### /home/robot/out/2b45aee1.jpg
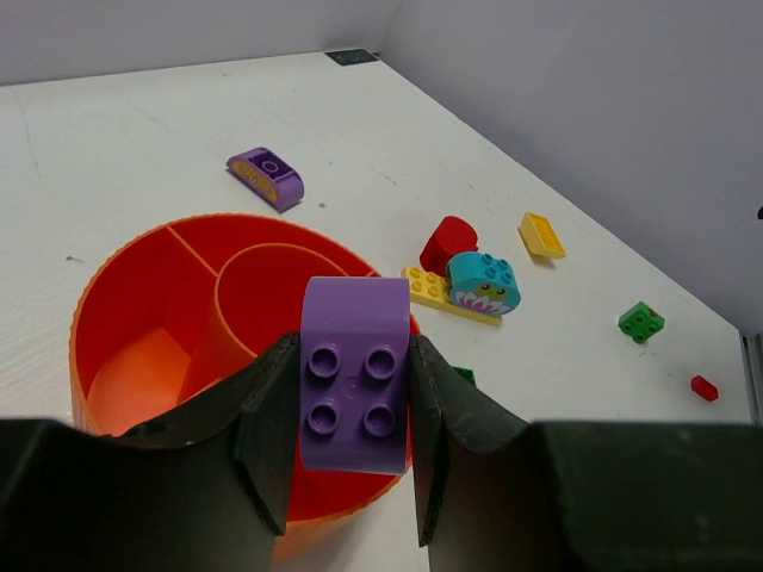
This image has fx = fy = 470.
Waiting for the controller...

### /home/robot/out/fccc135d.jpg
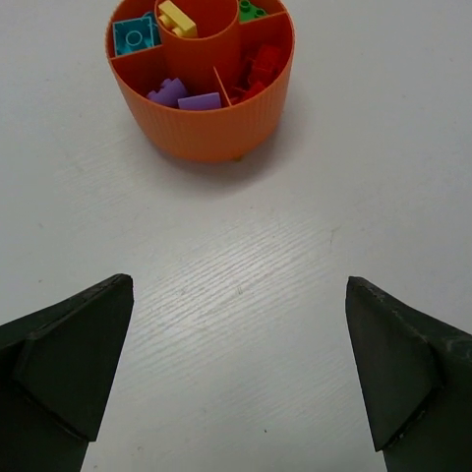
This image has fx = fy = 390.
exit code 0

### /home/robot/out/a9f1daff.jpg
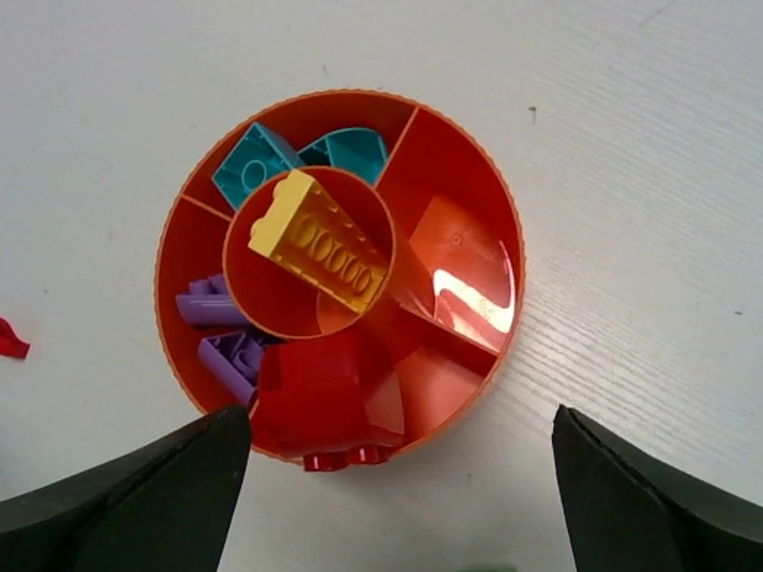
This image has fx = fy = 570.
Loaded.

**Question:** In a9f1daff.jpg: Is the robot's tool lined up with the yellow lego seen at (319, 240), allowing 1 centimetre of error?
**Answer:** no

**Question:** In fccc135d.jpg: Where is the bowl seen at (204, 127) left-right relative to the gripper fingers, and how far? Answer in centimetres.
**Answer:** left by 3.3 centimetres

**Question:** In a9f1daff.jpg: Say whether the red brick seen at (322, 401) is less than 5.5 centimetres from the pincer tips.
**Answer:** yes

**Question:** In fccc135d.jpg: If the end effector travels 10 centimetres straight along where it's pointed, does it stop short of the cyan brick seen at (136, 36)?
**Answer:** yes

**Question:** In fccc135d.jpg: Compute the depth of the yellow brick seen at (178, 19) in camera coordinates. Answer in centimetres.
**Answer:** approximately 27.1 centimetres

